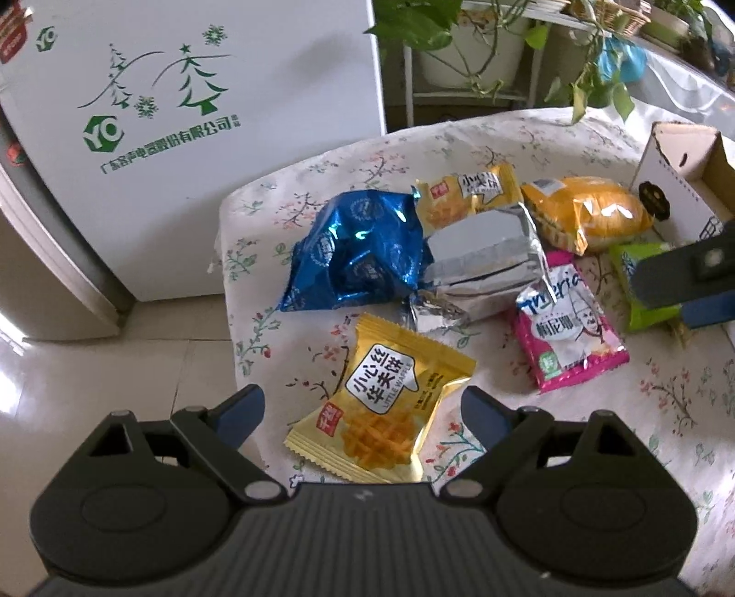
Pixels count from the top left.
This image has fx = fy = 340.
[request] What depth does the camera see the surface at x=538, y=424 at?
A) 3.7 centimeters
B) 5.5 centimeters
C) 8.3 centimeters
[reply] C)
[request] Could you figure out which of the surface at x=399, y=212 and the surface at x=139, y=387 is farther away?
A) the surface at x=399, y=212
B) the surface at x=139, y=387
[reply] B)
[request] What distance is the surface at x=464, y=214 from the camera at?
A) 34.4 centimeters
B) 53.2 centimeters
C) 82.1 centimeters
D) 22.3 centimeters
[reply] D)
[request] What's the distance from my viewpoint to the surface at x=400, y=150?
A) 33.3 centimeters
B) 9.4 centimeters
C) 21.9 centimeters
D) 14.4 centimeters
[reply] A)
